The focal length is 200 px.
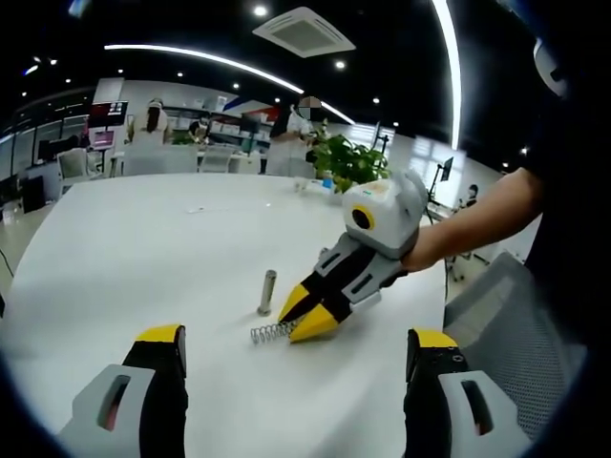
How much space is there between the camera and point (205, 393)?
0.114m

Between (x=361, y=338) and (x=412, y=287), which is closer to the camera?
(x=361, y=338)

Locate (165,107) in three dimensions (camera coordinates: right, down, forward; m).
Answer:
(-2.952, -2.786, 2.922)

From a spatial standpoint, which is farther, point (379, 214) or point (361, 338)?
point (361, 338)

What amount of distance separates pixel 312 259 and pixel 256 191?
54.7 centimetres

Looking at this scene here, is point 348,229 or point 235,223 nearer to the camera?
point 348,229

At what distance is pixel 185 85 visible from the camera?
2982 millimetres

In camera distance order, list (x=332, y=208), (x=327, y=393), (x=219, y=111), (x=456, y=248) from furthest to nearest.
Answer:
(x=219, y=111) → (x=332, y=208) → (x=456, y=248) → (x=327, y=393)

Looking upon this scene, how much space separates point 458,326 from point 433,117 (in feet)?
15.266

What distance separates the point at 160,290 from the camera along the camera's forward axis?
20.3cm

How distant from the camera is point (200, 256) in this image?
0.979 feet

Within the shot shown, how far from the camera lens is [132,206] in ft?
1.306

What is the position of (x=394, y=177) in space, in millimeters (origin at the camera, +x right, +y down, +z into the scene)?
(93, -59, 183)

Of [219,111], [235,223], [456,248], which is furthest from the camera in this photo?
[219,111]

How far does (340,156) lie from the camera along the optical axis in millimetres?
854

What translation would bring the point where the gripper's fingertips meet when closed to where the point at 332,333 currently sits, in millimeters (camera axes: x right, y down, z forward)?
(32, 56, 103)

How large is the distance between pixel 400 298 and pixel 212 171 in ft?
9.713

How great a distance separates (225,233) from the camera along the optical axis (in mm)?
399

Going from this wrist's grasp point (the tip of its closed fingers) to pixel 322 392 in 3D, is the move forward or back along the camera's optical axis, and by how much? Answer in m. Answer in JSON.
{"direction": "forward", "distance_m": 0.028}

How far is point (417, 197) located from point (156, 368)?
0.218 metres

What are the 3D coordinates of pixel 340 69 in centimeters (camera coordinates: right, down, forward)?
(72.0, -321.2, 283.7)

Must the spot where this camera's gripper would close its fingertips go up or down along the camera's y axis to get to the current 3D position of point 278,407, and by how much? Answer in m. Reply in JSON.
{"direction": "down", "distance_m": 0.083}

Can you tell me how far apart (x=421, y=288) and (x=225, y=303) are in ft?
1.212

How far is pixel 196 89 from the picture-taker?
3192 mm

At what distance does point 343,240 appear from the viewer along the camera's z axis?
0.239 metres

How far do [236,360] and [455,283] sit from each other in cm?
311.4

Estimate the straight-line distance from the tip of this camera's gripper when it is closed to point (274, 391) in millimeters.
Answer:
83
